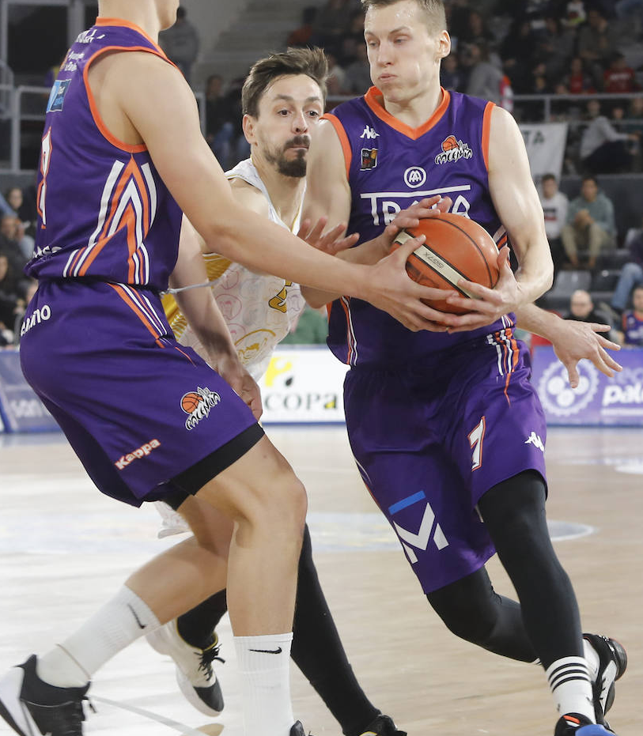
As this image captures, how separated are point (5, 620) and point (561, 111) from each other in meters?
17.4

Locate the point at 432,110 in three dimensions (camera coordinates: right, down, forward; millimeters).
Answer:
(325, -756, 4972)

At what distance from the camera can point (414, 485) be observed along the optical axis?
15.6 ft

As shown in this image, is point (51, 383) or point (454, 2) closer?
point (51, 383)

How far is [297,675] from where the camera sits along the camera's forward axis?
6.13 meters

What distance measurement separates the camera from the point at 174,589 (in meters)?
4.77

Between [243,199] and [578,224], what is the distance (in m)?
16.1

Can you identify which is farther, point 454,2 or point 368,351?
point 454,2

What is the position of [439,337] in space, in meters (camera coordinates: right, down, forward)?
(0.33, -0.08, 4.80)

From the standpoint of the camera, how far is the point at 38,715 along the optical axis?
4536 millimetres

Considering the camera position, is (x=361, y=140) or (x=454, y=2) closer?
(x=361, y=140)

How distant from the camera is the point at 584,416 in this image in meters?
19.0

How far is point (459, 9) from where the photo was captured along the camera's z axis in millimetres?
24973

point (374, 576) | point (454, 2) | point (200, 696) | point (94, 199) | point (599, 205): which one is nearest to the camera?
point (94, 199)

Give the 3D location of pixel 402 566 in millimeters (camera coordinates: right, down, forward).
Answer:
(421, 1025, 8785)

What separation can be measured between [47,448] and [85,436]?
12.5 m

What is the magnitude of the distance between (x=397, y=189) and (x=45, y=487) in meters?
8.51

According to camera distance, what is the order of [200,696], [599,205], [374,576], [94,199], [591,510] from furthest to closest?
[599,205] → [591,510] → [374,576] → [200,696] → [94,199]

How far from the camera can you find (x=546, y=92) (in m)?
23.4

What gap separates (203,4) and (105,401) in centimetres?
2353

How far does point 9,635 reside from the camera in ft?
22.4

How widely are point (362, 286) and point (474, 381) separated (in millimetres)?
620

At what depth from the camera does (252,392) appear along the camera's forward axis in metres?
4.98
